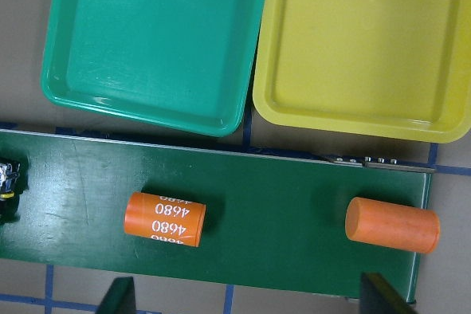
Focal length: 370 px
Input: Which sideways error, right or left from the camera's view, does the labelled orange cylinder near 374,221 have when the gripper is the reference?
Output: Right
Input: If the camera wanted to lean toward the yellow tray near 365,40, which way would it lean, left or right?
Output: Right
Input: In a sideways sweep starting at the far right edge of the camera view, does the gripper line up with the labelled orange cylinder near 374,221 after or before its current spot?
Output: Before
